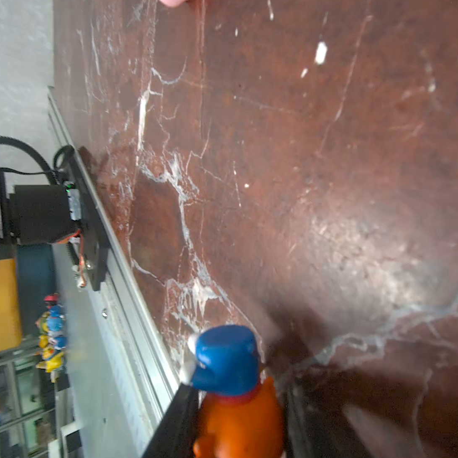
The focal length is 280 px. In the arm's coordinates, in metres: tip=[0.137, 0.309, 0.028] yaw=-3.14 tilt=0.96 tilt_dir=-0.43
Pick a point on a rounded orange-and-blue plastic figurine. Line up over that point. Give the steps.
Rounded orange-and-blue plastic figurine: pixel (241, 430)
Where the gripper would land: (279, 365)
Error right in the picture ≈ 0.016 m (measured parallel to the ground, though from here the point appears left of the landing spot)
Error up in the picture ≈ 0.003 m
Picture right, in the arm's axes = (cos(yaw), sin(yaw)) = (cos(-3.14), sin(-3.14)) = (-1.000, -0.002)
Picture up, in the arm's axes = (-sin(yaw), cos(yaw)) = (0.002, -1.000)
Move = error right × picture right + error up × picture up = 0.016 × (-1.000, -0.002) + 0.003 × (0.002, -1.000) = (-0.016, -0.003) m
New position = tip + move = (0.137, 0.309) + (-0.016, -0.003) = (0.121, 0.306) m
Distance to move = √((-0.016)² + (-0.003)²) = 0.016 m
Lined up already (within 0.02 m)? 0.016 < 0.02, so yes
